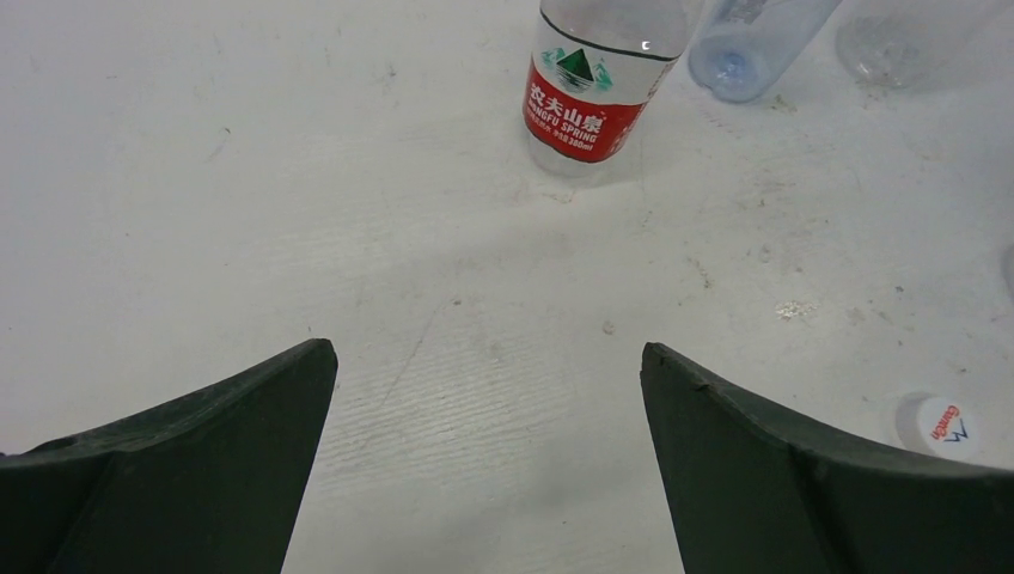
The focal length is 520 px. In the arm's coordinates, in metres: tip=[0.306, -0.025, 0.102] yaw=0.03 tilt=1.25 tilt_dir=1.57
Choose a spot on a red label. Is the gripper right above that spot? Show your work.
Red label: pixel (582, 128)
Spot straight below the gripper: (474, 405)
Offset right in the image ~ 0.046 m
Offset up in the image ~ 0.124 m
Image right, in the arm's axes = (cos(yaw), sin(yaw)) = (cos(0.03), sin(0.03)) = (1.000, 0.030)
Image up, in the arm's axes = (-sin(yaw), cos(yaw)) = (-0.030, 1.000)
Move = offset right * image right + offset up * image up = 0.046 * (1.000, 0.030) + 0.124 * (-0.030, 1.000) = (0.042, 0.125) m
New position = tip + move = (0.306, -0.025) + (0.042, 0.125) = (0.348, 0.100) m
Length of the move = sqrt(0.042**2 + 0.125**2) = 0.132 m
Lined up (within 0.02 m)? 0.132 >= 0.02, so no
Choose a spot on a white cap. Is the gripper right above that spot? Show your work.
White cap: pixel (934, 423)
Spot straight below the gripper: (474, 405)
Offset right in the image ~ 0.217 m
Offset up in the image ~ -0.006 m
Image right, in the arm's axes = (cos(yaw), sin(yaw)) = (cos(0.03), sin(0.03)) = (1.000, 0.030)
Image up, in the arm's axes = (-sin(yaw), cos(yaw)) = (-0.030, 1.000)
Move = offset right * image right + offset up * image up = 0.217 * (1.000, 0.030) + (-0.006) * (-0.030, 1.000) = (0.217, 0.001) m
New position = tip + move = (0.306, -0.025) + (0.217, 0.001) = (0.523, -0.024) m
Length of the move = sqrt(0.217**2 + 0.001**2) = 0.217 m
Lined up (within 0.02 m)? 0.217 >= 0.02, so no
